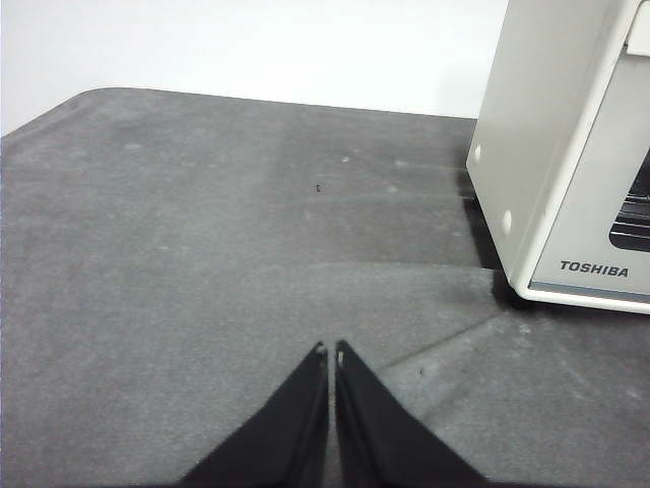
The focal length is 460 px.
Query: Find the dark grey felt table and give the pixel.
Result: 204,255
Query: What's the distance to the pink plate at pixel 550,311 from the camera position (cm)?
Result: I can't tell, because I don't see any pink plate.
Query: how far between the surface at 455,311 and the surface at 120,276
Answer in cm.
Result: My estimate is 22.6 centimetres.
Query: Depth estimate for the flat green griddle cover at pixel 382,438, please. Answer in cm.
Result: The camera can't see the flat green griddle cover from here.
